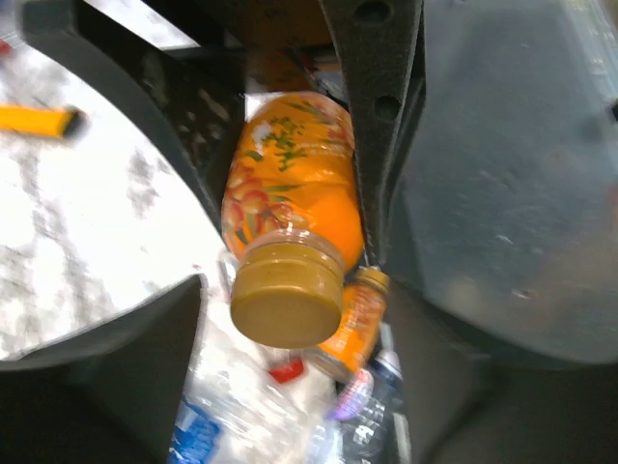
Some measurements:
How far is the orange juice bottle at (x=291, y=217) from my fingertips, in cm? No need to be exact.
3
